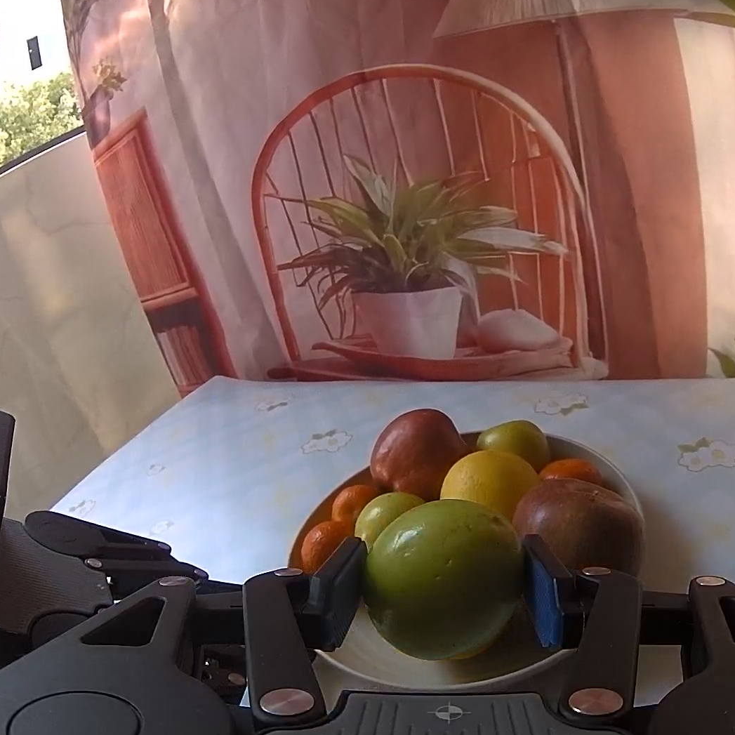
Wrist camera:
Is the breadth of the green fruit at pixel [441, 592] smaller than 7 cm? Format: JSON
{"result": true}

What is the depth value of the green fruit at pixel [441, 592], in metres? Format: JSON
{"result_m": 0.114}

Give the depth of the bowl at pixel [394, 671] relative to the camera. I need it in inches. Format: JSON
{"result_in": 8.8}

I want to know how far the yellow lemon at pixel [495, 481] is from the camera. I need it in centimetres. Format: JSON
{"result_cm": 24.8}

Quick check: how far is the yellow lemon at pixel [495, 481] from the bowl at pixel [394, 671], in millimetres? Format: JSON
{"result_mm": 102}

